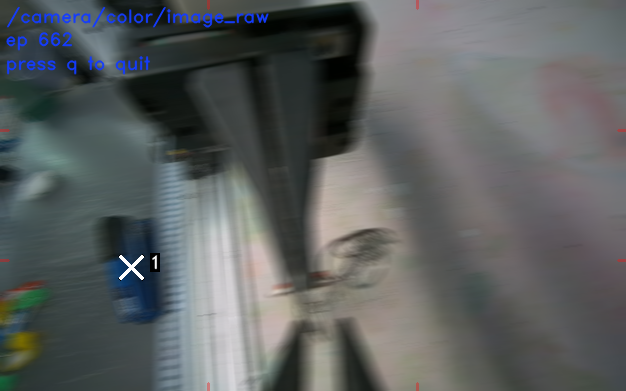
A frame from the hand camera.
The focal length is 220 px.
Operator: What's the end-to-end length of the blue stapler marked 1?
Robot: 14.7 centimeters
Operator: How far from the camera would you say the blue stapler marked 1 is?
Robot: 31.5 centimeters
